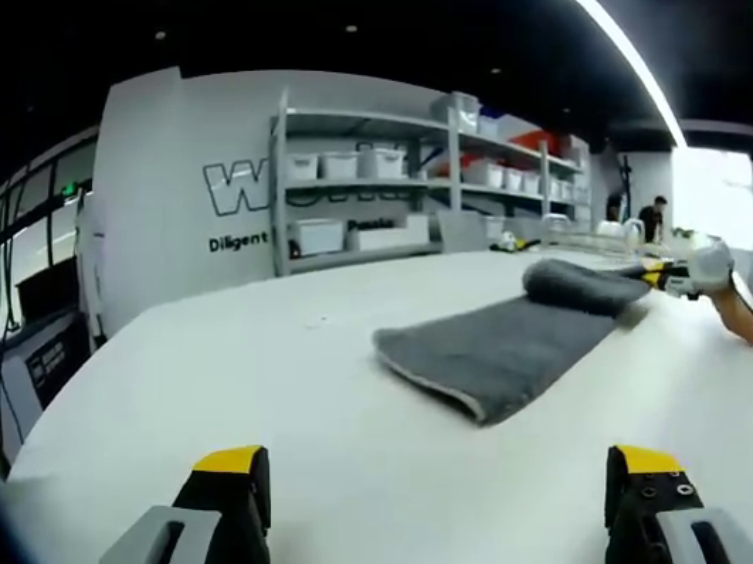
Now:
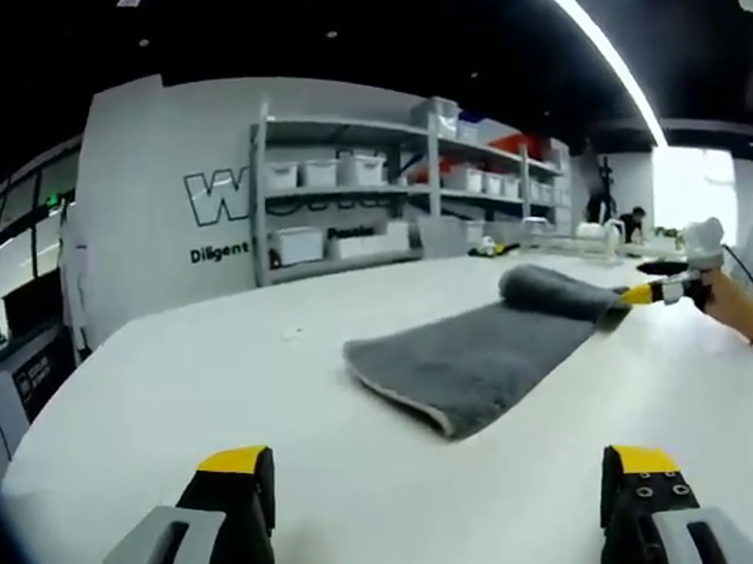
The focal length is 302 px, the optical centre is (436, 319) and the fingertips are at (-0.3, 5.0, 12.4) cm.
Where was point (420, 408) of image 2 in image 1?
[452, 395]
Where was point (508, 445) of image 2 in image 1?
[531, 435]
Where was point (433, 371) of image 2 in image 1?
[462, 360]
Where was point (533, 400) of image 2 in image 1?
[558, 391]
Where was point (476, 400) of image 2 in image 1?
[505, 389]
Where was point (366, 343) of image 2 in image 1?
[395, 332]
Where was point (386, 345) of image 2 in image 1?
[415, 334]
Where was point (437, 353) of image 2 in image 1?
[465, 343]
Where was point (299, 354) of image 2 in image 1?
[325, 343]
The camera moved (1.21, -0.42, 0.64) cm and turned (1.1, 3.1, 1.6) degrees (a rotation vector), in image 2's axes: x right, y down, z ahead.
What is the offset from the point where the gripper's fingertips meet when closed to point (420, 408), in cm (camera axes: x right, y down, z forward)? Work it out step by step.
Same point in image 1: (452, 395)
Lens distortion: small
Corrected for the turn = (452, 395) rotated by (-1.1, -3.1, -1.6) degrees = (438, 401)
Shift in x = 438 - 420 = 18 px
Pixels from centre = 438 - 436 = 2 px
Depth = (focal length * move right - pixels from centre * move ahead) / shift = (302 * 1.21 - 2 * 0.64) / 18 = (365.42 - 1.28) / 18 = 364.14 / 18 = 20.2 cm
Right of the camera ≈ -1.1 cm
Down from the camera ≈ 6.2 cm
Offset = (right, down, depth) - fingertips = (-1.1, 6.2, 20.2) - (-0.3, 5.0, 12.4) = (-0.8, 1.2, 7.8) cm
Between the fingers? no
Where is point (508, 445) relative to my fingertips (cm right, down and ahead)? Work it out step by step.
Same point in image 1: (531, 435)
Lens distortion: too large to triangulate
Estimated depth ≈ 17.6 cm
Right of the camera ≈ 4.6 cm
Down from the camera ≈ 8.0 cm
Offset = (right, down, depth) - fingertips = (4.6, 8.0, 17.6) - (-0.3, 5.0, 12.4) = (4.9, 3.0, 5.2) cm
Between the fingers? no
